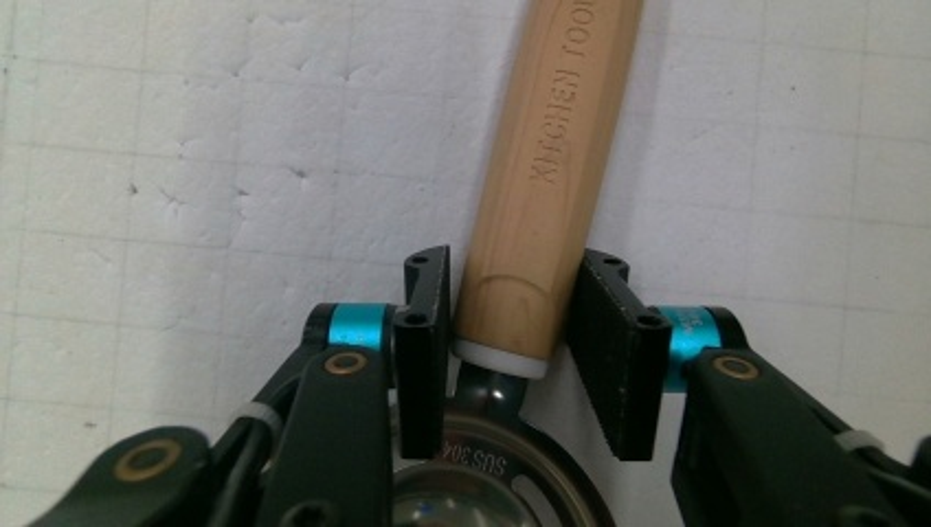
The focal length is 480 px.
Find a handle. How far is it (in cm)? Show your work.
Pixel: (563, 97)
Opposite edges: (490, 166), (597, 193)
Size in pixels = √((597 - 490)² + (193 - 166)²) = 110 px
True size ≈ 2.2 cm
Depth = focal length × true size / size in pixels = 480 × 2.2 / 110 = 9.6 cm
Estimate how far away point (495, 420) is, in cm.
8.3
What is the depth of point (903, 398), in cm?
10.9
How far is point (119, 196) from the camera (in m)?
0.109
